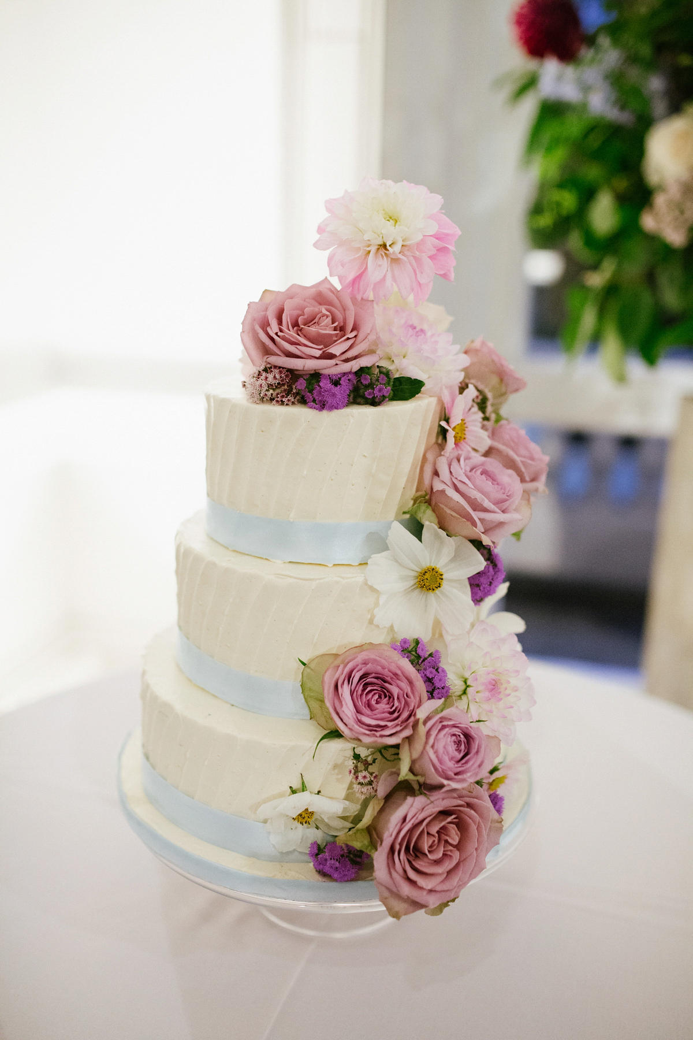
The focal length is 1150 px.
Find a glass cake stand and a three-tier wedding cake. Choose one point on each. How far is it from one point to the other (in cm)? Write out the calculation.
Glass cake stand: pixel (287, 894), depth ≈ 77.9 cm
Three-tier wedding cake: pixel (348, 595), depth ≈ 78.6 cm
Gap across the image ≈ 20.6 cm
Depth gap = 78.6 − 77.9 = 0.7 cm
Straight-line distance = √(gap across the image² + depth gap²) = √(20.6² + 0.7²) = 20.6 cm
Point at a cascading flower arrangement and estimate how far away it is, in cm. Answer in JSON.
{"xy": [418, 583], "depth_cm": 78.6}
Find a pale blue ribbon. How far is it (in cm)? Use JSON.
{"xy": [300, 535], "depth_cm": 80.0}
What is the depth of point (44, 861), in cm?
88.4
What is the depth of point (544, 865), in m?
0.906
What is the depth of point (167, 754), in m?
0.846
